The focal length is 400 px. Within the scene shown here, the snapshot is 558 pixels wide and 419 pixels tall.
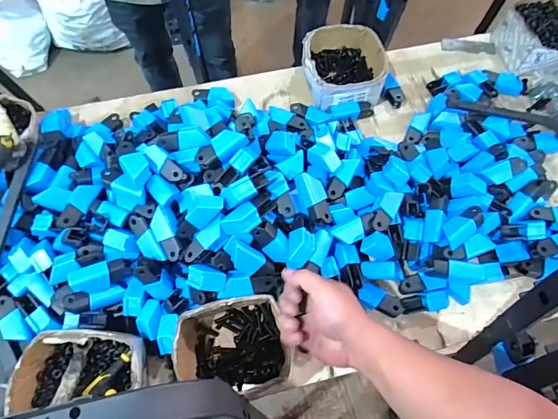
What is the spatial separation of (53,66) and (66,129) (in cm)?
152.3

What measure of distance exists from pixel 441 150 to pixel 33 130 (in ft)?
2.412

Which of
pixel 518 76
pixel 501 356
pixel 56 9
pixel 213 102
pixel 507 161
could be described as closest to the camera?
pixel 501 356

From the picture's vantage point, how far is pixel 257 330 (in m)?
0.621

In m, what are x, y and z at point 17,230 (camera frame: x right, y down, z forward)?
(-0.441, 0.036, 0.675)

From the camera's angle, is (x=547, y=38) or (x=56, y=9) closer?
(x=547, y=38)

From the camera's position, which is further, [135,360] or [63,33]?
[63,33]

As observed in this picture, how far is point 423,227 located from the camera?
65.7 cm

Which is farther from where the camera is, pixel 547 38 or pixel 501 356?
pixel 547 38

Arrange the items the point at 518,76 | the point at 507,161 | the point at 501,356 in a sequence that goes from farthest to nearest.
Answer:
the point at 518,76, the point at 507,161, the point at 501,356

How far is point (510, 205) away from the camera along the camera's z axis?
27.50 inches

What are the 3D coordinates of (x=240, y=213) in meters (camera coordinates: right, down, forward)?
(-0.056, 0.005, 0.578)

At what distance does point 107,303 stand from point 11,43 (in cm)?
190.8

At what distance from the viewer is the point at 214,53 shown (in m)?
1.369

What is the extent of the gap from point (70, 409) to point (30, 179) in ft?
1.653

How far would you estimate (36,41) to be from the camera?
191.8cm

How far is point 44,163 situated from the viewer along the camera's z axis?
0.694 meters

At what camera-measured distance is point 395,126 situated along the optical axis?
32.35 inches

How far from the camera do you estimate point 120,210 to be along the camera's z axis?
24.34 inches

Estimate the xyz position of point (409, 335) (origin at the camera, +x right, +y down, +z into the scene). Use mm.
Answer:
(206, 198, 624)

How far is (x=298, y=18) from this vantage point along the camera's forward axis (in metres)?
1.623

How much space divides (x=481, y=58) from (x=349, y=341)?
82.2 centimetres

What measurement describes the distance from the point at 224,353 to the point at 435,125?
0.600 metres
